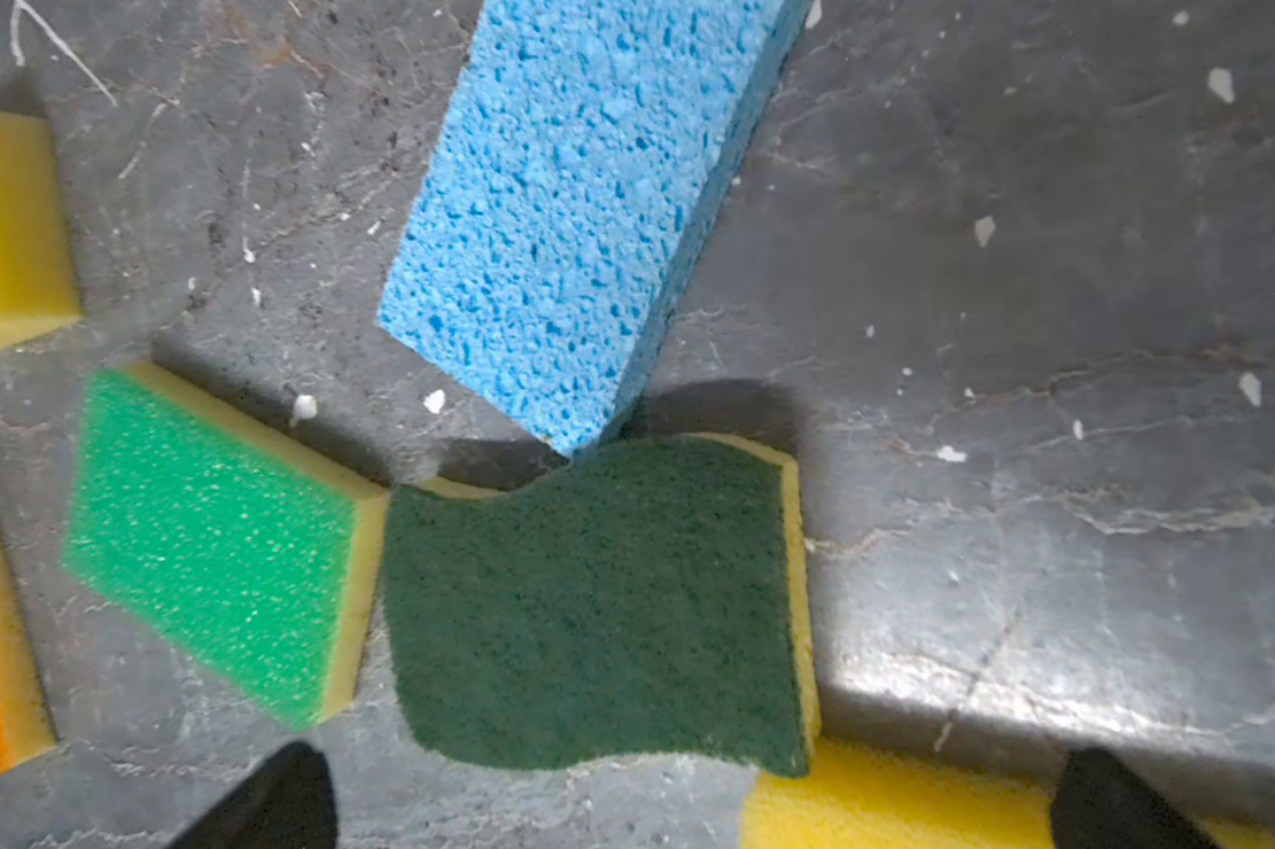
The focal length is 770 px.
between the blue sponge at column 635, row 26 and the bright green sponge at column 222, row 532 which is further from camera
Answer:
bright green sponge
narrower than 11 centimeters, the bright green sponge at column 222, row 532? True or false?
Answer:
true
